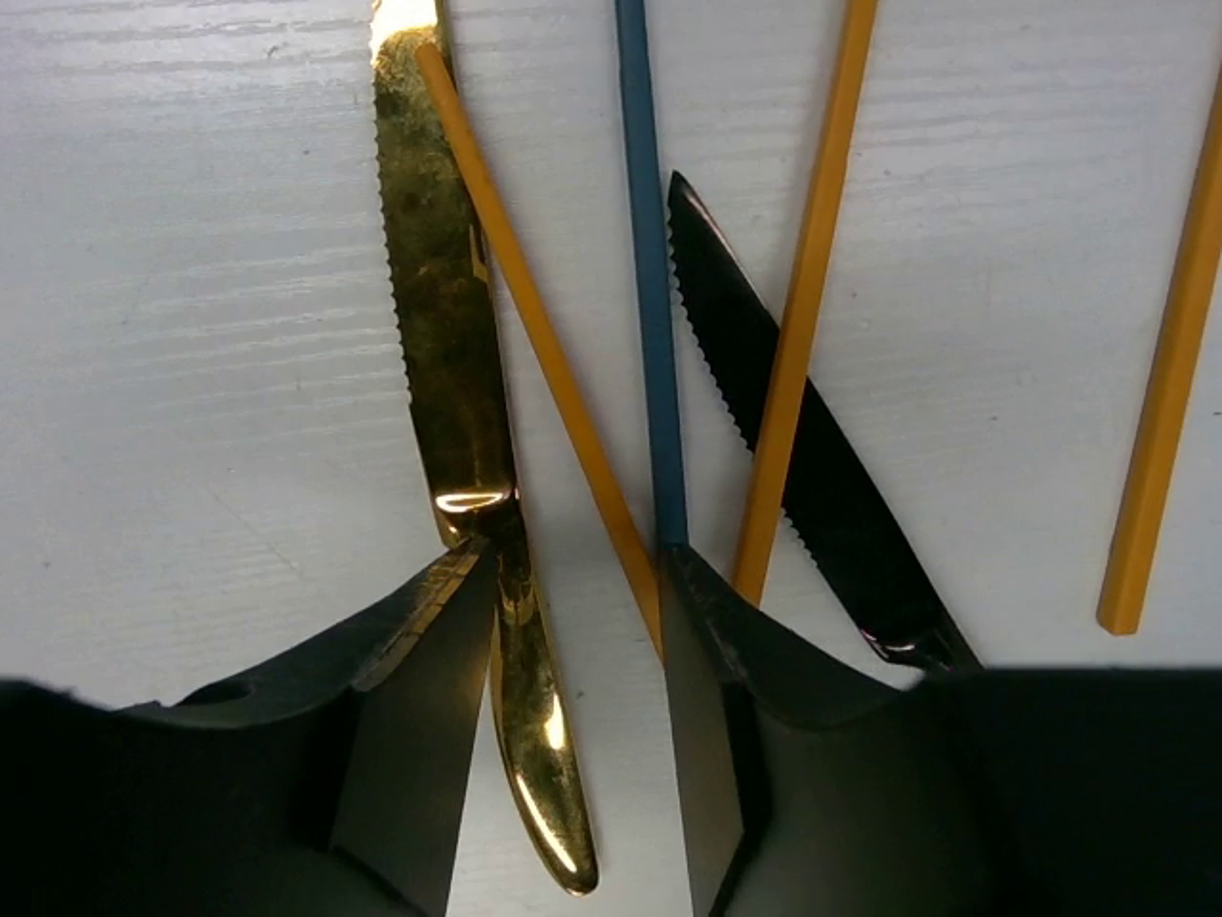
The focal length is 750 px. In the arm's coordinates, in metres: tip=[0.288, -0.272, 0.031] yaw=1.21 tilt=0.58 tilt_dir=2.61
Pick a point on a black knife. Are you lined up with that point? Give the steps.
Black knife: pixel (812, 480)
Where the gripper would land: (571, 533)
Offset right in the image ≈ 0.051 m
Offset up in the image ≈ 0.013 m
Image right, in the arm's axes = (cos(yaw), sin(yaw)) = (cos(1.21), sin(1.21)) = (0.353, 0.936)
Image up, in the arm's axes = (-sin(yaw), cos(yaw)) = (-0.936, 0.353)
Move = offset right · image right + offset up · image up = 0.051 · (0.353, 0.936) + 0.013 · (-0.936, 0.353) = (0.006, 0.052) m
Target = tip + move = (0.288, -0.272) + (0.006, 0.052) = (0.294, -0.220) m
Length of the move = √(0.006² + 0.052²) = 0.052 m
Lined up (within 0.02 m)? 0.052 ≥ 0.02, so no
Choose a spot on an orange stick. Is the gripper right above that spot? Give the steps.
Orange stick: pixel (545, 344)
Where the gripper would land: (571, 533)
Offset right in the image ≈ -0.005 m
Offset up in the image ≈ 0.042 m
Image right, in the arm's axes = (cos(yaw), sin(yaw)) = (cos(1.21), sin(1.21)) = (0.353, 0.936)
Image up, in the arm's axes = (-sin(yaw), cos(yaw)) = (-0.936, 0.353)
Move = offset right · image right + offset up · image up = -0.005 · (0.353, 0.936) + 0.042 · (-0.936, 0.353) = (-0.041, 0.010) m
Target = tip + move = (0.288, -0.272) + (-0.041, 0.010) = (0.247, -0.262) m
Length of the move = √((-0.041)² + 0.010²) = 0.042 m
Lined up (within 0.02 m)? 0.042 ≥ 0.02, so no
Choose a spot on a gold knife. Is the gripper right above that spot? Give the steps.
Gold knife: pixel (449, 383)
Where the gripper would land: (571, 533)
Offset right in the image ≈ -0.023 m
Offset up in the image ≈ 0.034 m
Image right, in the arm's axes = (cos(yaw), sin(yaw)) = (cos(1.21), sin(1.21)) = (0.353, 0.936)
Image up, in the arm's axes = (-sin(yaw), cos(yaw)) = (-0.936, 0.353)
Move = offset right · image right + offset up · image up = -0.023 · (0.353, 0.936) + 0.034 · (-0.936, 0.353) = (-0.040, -0.010) m
Target = tip + move = (0.288, -0.272) + (-0.040, -0.010) = (0.248, -0.282) m
Length of the move = √((-0.040)² + (-0.010)²) = 0.041 m
Lined up (within 0.02 m)? 0.041 ≥ 0.02, so no
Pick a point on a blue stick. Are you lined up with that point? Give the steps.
Blue stick: pixel (650, 287)
Where the gripper would land: (571, 533)
Offset right in the image ≈ 0.015 m
Offset up in the image ≈ 0.052 m
Image right, in the arm's axes = (cos(yaw), sin(yaw)) = (cos(1.21), sin(1.21)) = (0.353, 0.936)
Image up, in the arm's axes = (-sin(yaw), cos(yaw)) = (-0.936, 0.353)
Move = offset right · image right + offset up · image up = 0.015 · (0.353, 0.936) + 0.052 · (-0.936, 0.353) = (-0.043, 0.032) m
Target = tip + move = (0.288, -0.272) + (-0.043, 0.032) = (0.245, -0.240) m
Length of the move = √((-0.043)² + 0.032²) = 0.054 m
Lined up (within 0.02 m)? 0.054 ≥ 0.02, so no
